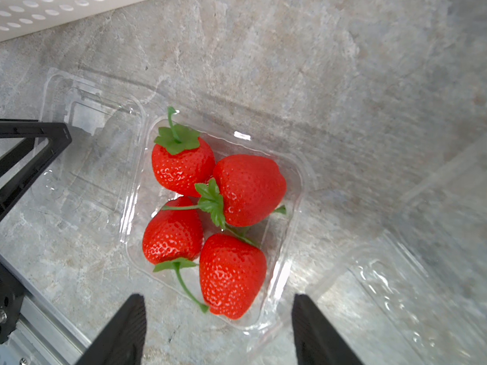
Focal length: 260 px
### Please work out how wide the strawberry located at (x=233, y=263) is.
3.7 centimeters.

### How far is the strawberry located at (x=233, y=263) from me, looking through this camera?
14.3 centimeters.

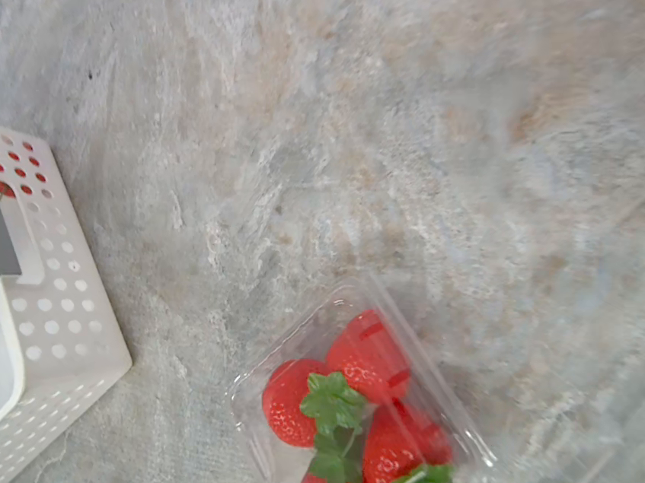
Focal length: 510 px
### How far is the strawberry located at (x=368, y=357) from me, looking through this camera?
22.0 centimeters.

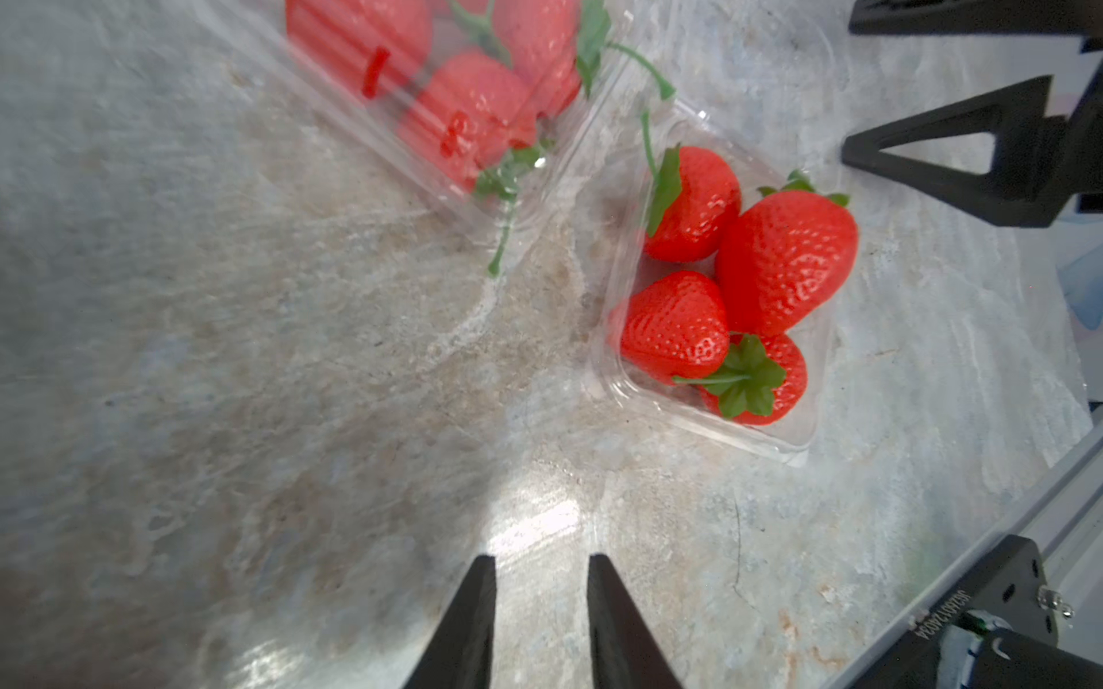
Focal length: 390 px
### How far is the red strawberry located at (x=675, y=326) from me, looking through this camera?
13.3 centimeters.

